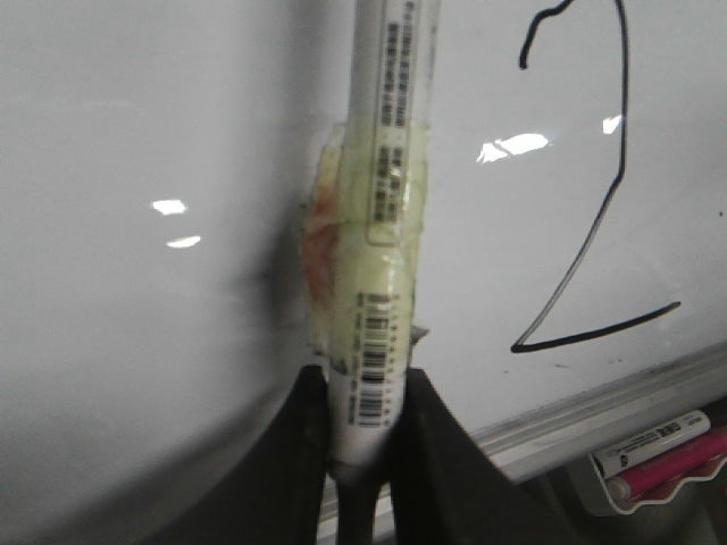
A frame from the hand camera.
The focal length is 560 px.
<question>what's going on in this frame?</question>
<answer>A gripper with barcode-like strips on it is in front of a whiteboard with black marker lines, holding or touching something pale yellow-green and reddish.</answer>
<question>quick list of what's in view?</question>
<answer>A gripper, a pale yellow-green and reddish item, a whiteboard with black lines, and a tray with a white marker and a pink one.</answer>
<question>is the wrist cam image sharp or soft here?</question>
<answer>Soft and a bit grainy.</answer>
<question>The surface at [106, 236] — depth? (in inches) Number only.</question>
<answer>4.3</answer>
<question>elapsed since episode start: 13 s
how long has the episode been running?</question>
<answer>13 s</answer>
